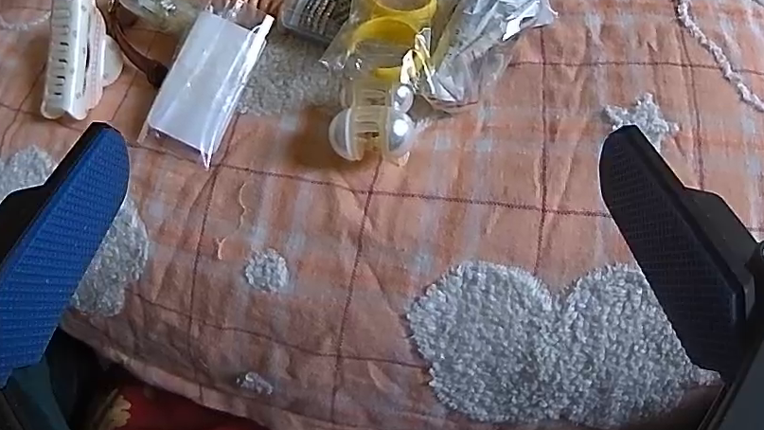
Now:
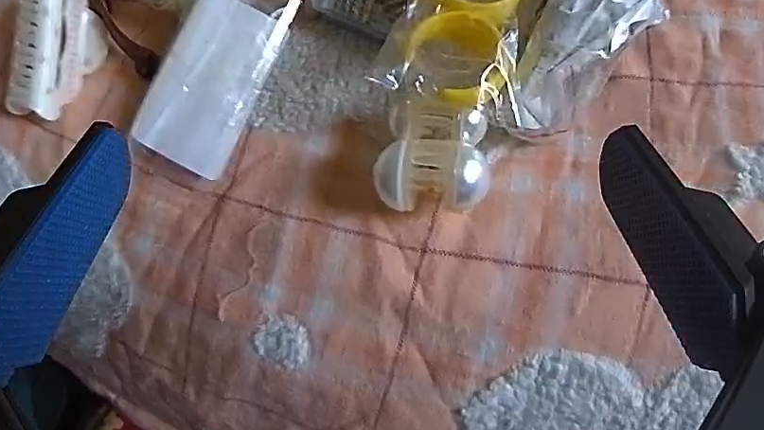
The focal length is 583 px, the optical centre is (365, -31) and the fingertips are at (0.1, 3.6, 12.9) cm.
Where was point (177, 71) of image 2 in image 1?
[181, 73]
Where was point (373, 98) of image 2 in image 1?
[330, 88]
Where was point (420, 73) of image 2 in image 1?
[359, 57]
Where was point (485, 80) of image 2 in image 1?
[406, 61]
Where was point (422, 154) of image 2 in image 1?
[363, 114]
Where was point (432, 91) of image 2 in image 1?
[368, 70]
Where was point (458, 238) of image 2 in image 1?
[396, 182]
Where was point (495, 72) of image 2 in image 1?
[414, 55]
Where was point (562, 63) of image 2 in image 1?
[466, 50]
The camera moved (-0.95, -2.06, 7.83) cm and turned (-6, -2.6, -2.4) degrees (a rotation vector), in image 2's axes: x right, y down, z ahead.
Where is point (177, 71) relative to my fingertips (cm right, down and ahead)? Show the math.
In image 1: (181, 73)
Lens distortion: small
With the camera's turn undone = (181, 73) rotated by (6, 2.6, 2.4) degrees = (209, 3)
Disparity in y = 3 − 71 = -68 px
Pixels from centre = 3 − (-31) = 34 px
Depth = (focal length × move down − pixels from centre × move ahead) ÷ disparity = (583 × (-2.06) − 34 × 7.83) ÷ (-68) = (-1200.98 − 266.22) ÷ (-68) = -1467.2 ÷ (-68) = 21.6 cm
Right of the camera ≈ -7.3 cm
Down from the camera ≈ 4.0 cm
Offset = (right, down, depth) − fingertips = (-7.3, 4.0, 21.6) − (0.1, 3.6, 12.9) = (-7.4, 0.4, 8.7) cm
Between the fingers? no
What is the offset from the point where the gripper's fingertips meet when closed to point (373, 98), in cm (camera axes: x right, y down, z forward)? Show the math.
In image 1: (330, 88)
Lens distortion: small
With the camera's turn undone = (330, 88) rotated by (6, 2.6, 2.4) degrees = (353, 24)
Disparity in y = 24 − 98 = -74 px
Pixels from centre = 24 − (-31) = 55 px
Depth = (focal length × move down − pixels from centre × move ahead) ÷ disparity = (583 × (-2.06) − 55 × 7.83) ÷ (-74) = (-1200.98 − 430.65) ÷ (-74) = -1631.63 ÷ (-74) = 22.0 cm
Right of the camera = (x − centre x) × depth ÷ focal length = (373 − 365) × 22.0 ÷ 583 = 0.3 cm
Down from the camera = (y − centre y) × depth ÷ focal length = (98 − (-31)) × 22.0 ÷ 583 = 4.9 cm
Offset = (right, down, depth) − fingertips = (0.3, 4.9, 22.0) − (0.1, 3.6, 12.9) = (0.2, 1.3, 9.1) cm
Between the fingers? no
